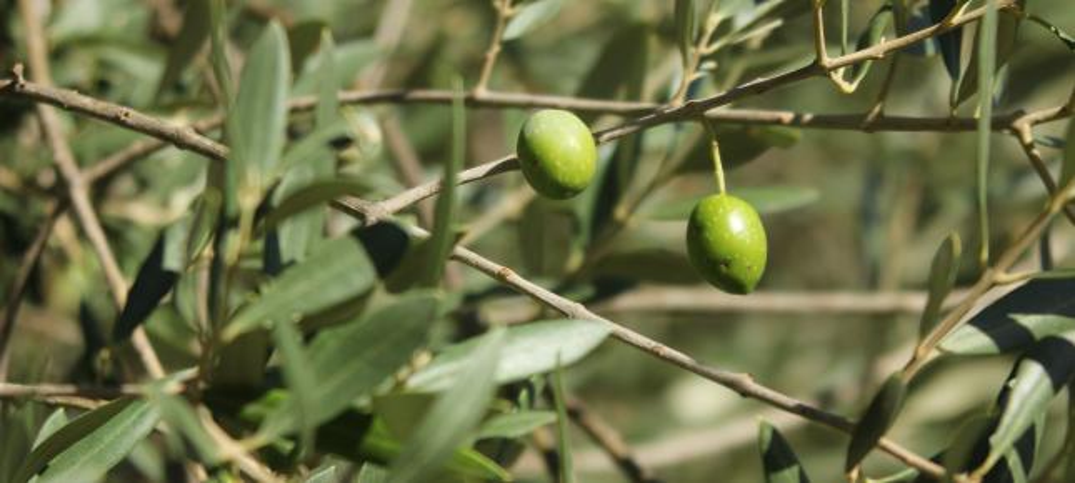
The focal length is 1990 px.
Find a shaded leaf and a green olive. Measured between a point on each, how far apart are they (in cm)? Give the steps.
Shaded leaf: at (517, 353), depth ≈ 37.2 cm
Green olive: at (727, 243), depth ≈ 40.4 cm
Offset across the image ≈ 4.7 cm
Depth offset = 40.4 - 37.2 = 3.2 cm
Total distance = √(offset across the image² + depth offset²) = √(4.7² + 3.2²) = 5.7 cm
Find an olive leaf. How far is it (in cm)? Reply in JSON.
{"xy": [875, 420], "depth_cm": 39.4}
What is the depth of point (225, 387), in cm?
37.5
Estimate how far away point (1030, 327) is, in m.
0.41
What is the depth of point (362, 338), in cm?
35.3
